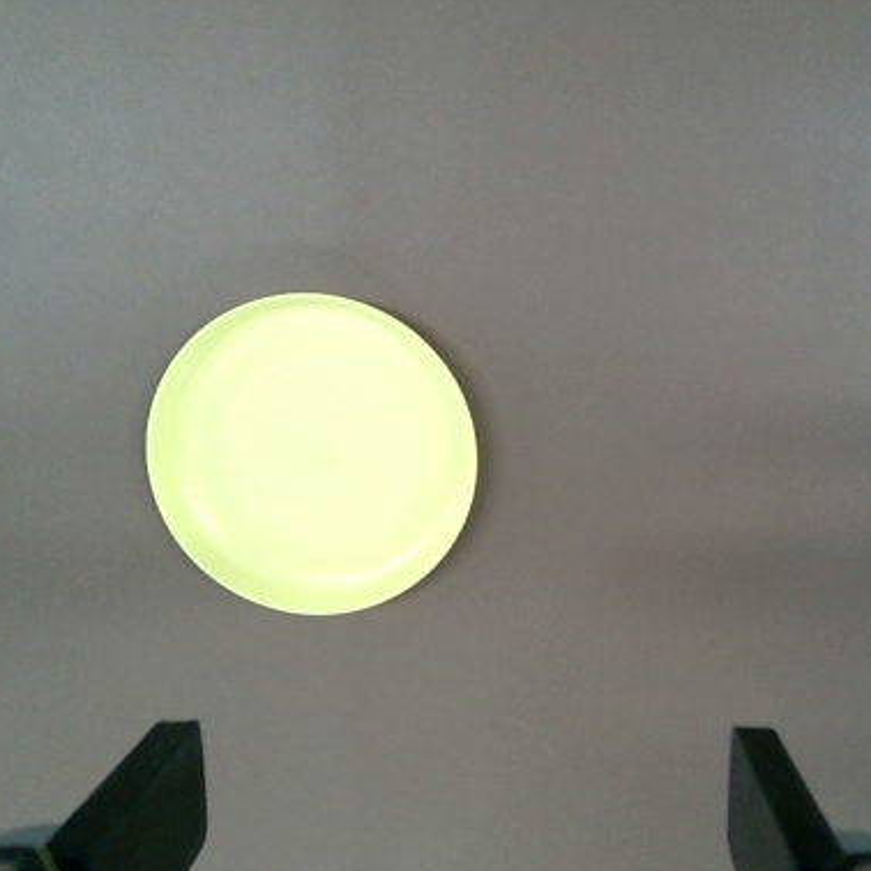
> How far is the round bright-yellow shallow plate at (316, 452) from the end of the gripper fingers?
about 37.1cm
